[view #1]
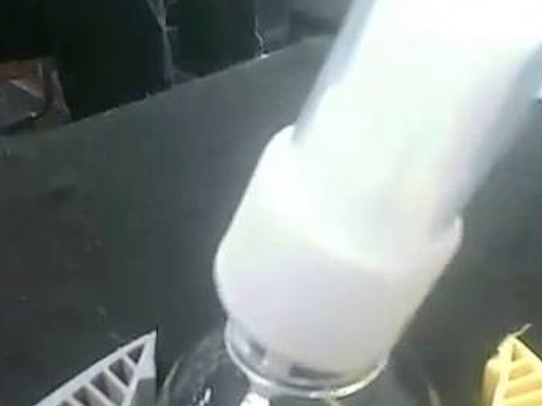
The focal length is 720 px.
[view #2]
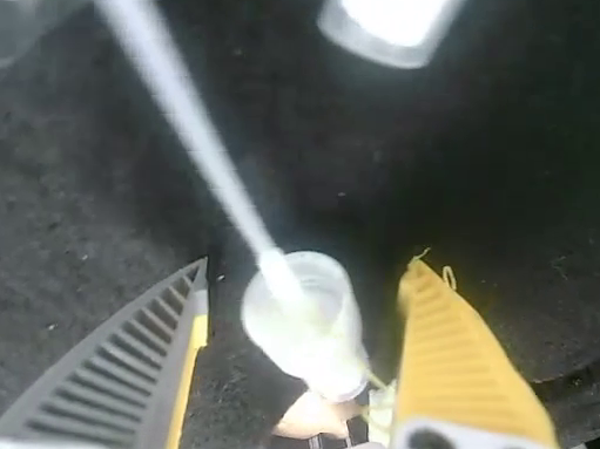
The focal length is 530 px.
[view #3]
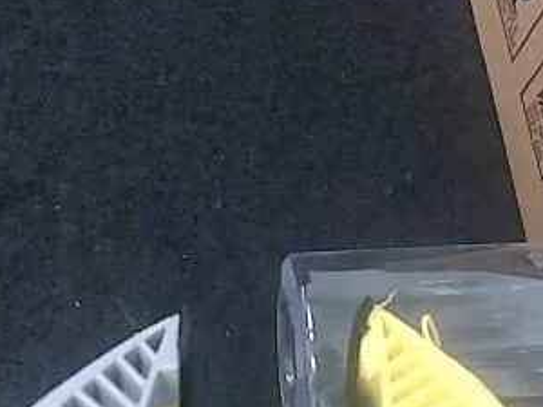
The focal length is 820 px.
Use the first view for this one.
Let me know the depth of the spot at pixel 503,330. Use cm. 26.7 cm
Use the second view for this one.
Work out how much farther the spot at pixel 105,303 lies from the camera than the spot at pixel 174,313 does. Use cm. 2.7 cm
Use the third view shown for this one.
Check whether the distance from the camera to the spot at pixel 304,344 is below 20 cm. yep
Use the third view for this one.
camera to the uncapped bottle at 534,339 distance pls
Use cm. 15.5 cm
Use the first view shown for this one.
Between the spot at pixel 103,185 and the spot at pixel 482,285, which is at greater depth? the spot at pixel 103,185
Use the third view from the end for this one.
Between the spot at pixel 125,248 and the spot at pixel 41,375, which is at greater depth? the spot at pixel 125,248
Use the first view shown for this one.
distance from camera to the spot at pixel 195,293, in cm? 28.7 cm
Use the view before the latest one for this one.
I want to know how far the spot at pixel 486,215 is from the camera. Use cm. 13.1 cm
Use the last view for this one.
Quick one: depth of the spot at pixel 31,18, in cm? 22.7 cm
